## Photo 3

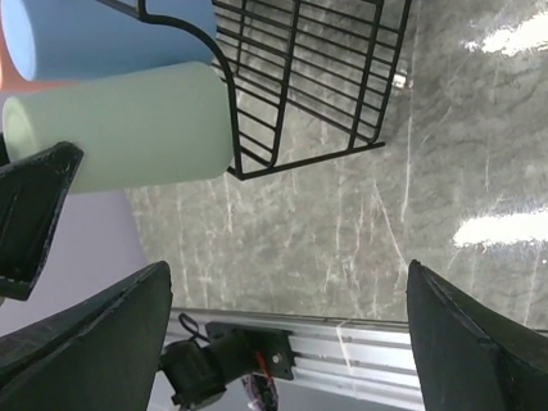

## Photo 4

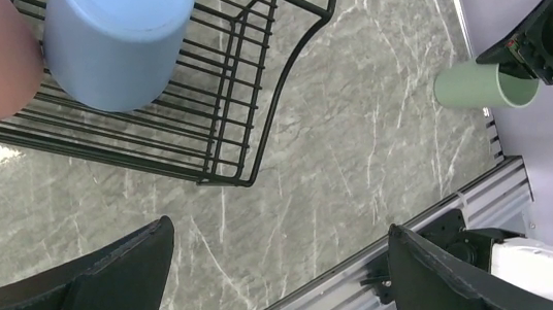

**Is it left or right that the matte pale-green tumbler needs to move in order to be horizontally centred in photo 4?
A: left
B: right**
A

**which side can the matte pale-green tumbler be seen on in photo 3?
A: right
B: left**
B

